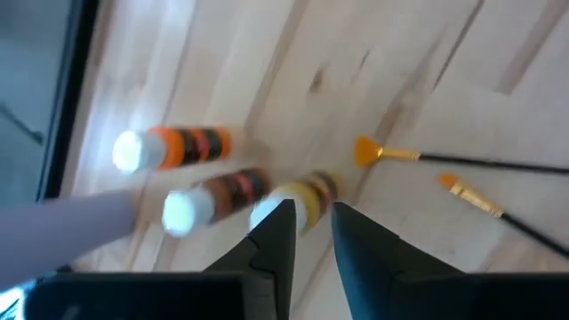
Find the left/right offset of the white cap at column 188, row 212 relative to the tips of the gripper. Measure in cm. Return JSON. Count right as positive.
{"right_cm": -7.1}

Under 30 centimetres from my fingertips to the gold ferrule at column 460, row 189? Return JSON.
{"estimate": true}

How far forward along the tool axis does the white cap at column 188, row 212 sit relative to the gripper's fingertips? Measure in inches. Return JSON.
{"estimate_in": 2.4}

